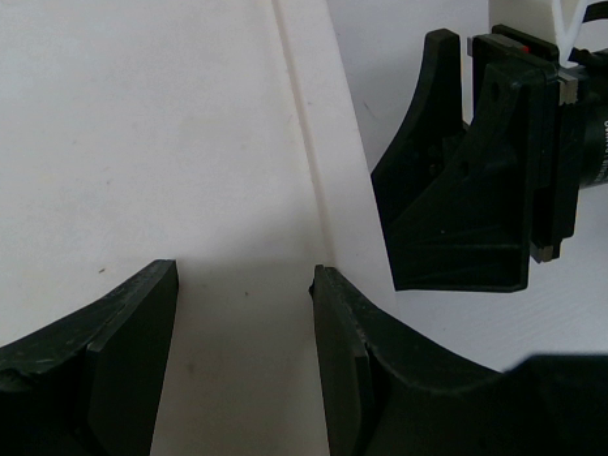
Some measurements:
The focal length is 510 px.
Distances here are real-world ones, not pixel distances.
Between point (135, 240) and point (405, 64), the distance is 12.8 inches.
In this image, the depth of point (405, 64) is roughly 16.3 inches.
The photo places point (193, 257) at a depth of 5.9 inches.
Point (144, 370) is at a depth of 4.5 inches.
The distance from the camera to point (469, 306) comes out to 15.4 inches.
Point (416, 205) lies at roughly 8.6 inches from the camera.
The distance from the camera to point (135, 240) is 5.8 inches.
